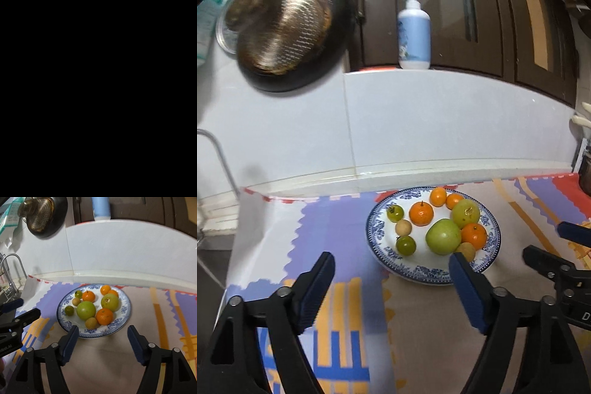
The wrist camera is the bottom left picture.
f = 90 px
Distance from the green apple at column 86, row 311 to the tan fruit at column 90, row 323? I need it in centimeters. Return JSON.
=> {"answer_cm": 3.1}
Distance from pixel column 172, row 274 to the orange at column 104, row 316? I need it in centimeters. Return JSON.
=> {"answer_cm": 30.6}
Distance from pixel column 90, row 378 to pixel column 84, row 236? I need it in centimeters. Return JSON.
=> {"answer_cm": 39.9}
Distance from pixel column 128, row 293 to pixel column 106, row 299? I need it in centimeters. Return JSON.
=> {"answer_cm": 11.2}
Distance from pixel column 101, row 227 to pixel column 90, row 328? I need it in centimeters. Return JSON.
=> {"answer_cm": 30.3}
Next: the tan fruit at column 90, row 323 or pixel column 106, row 299, which is closer to the camera? Return JSON.
=> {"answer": "tan fruit at column 90, row 323"}
Give the depth of the green apple at column 86, row 311 relative to the camera. I need it in centimeters. Return JSON.
=> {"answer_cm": 21.6}
